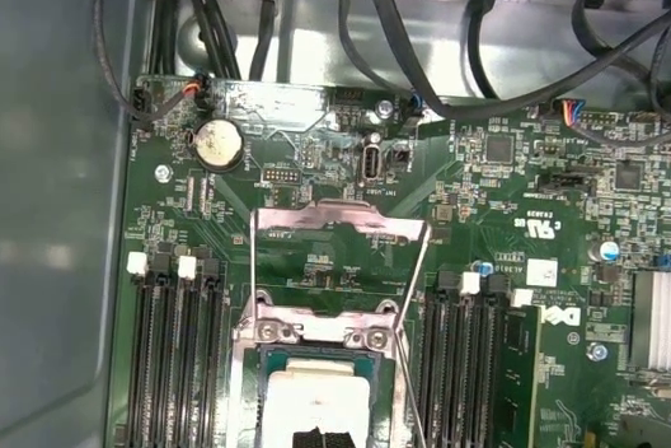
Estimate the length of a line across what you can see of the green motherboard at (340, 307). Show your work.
True size ≈ 22.7 cm
Opposite edges: (117, 305), (631, 310)
Size in pixels = √((631 - 117)² + (310 - 305)²) = 514 px
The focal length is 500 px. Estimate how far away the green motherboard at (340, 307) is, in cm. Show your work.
Depth = focal length × true size / size in pixels = 500 × 22.7 / 514 = 22.1 cm
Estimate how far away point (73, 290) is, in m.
0.184
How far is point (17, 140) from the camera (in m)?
0.140
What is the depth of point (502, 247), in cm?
22.1
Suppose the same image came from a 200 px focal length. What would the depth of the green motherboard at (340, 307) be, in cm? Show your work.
Depth = focal length × true size / size in pixels = 200 × 22.7 / 514 = 8.8 cm
